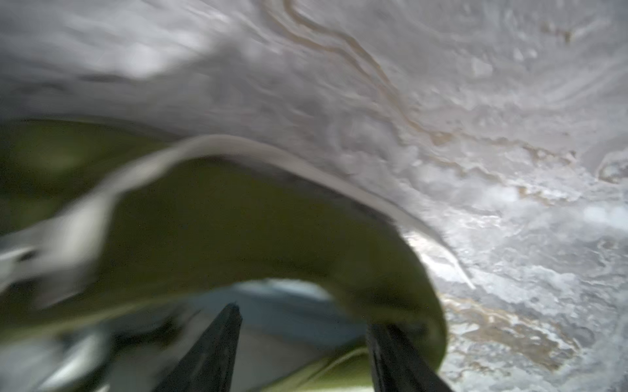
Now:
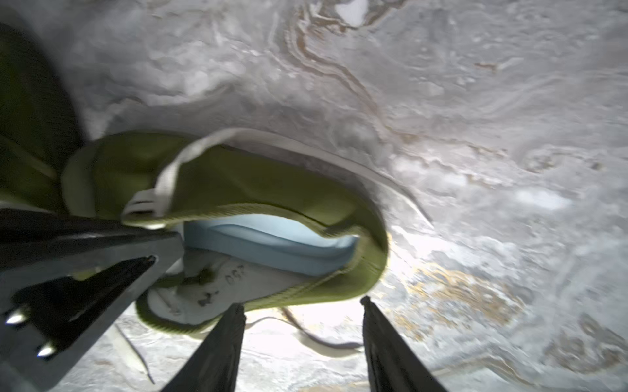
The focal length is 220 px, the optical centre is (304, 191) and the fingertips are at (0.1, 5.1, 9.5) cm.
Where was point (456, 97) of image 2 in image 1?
[510, 79]
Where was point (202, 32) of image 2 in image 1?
out of view
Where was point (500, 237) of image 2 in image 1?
[557, 267]
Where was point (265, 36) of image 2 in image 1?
out of view
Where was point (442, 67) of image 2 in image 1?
[492, 34]
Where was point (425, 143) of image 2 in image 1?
[463, 145]
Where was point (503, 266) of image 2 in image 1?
[557, 301]
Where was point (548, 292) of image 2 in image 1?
[612, 332]
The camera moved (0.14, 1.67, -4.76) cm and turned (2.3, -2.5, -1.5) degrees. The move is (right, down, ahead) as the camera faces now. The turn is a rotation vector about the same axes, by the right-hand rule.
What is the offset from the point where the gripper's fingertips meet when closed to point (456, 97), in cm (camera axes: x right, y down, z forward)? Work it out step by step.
In image 1: (510, 79)
Lens distortion: small
Corrected for the turn = (510, 79) rotated by (-2.3, 2.5, 1.5) degrees = (527, 91)
Shift in x = 527 - 456 = 71 px
Pixels from centre = 527 - 304 = 223 px
Depth = (focal length · move right - pixels from centre · move ahead) / shift = (220 · 0.14 - 223 · (-4.76)) / 71 = (30.8 - (-1061.48)) / 71 = 1092.28 / 71 = 15.4 cm
Right of the camera ≈ 10.7 cm
Down from the camera ≈ -6.2 cm
Offset = (right, down, depth) - fingertips = (10.7, -6.2, 15.4) - (0.1, 5.1, 9.5) = (10.6, -11.3, 5.9) cm
If I closed now, would that point be between the fingertips? no
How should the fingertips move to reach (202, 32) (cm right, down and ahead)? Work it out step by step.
In image 1: out of view, so can't triangulate
Depth by eye ≈ 17.2 cm
Right of the camera ≈ -8.0 cm
Down from the camera ≈ -11.6 cm
Offset = (right, down, depth) - fingertips = (-8.0, -11.6, 17.2) - (0.1, 5.1, 9.5) = (-8.1, -16.7, 7.7) cm
If I closed now, would that point be between the fingertips? no
